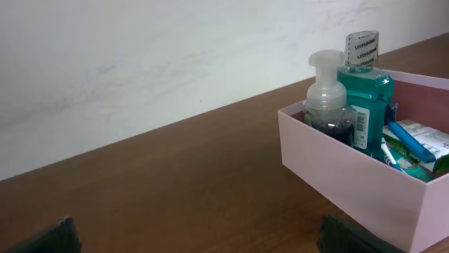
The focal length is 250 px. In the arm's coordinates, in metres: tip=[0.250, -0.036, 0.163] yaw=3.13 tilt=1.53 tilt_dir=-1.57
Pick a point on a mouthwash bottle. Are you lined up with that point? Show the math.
Mouthwash bottle: at (367, 81)
Where the gripper would land if lowered vertically: below the image
Offset right in the image ~ 0.179 m
Offset up in the image ~ 0.208 m
Image right, in the arm's axes = (cos(yaw), sin(yaw)) = (cos(3.13), sin(3.13)) = (-1.000, 0.012)
Image up, in the arm's axes = (-sin(yaw), cos(yaw)) = (-0.012, -1.000)
Move = offset right * image right + offset up * image up = 0.179 * (-1.000, 0.012) + 0.208 * (-0.012, -1.000) = (-0.181, -0.206) m
Goal = tip + move = (0.250, -0.036) + (-0.181, -0.206) = (0.069, -0.242) m
Length of the move = sqrt((-0.181)**2 + (-0.206)**2) = 0.274 m
Lined up (within 0.02 m)? 0.274 >= 0.02, so no
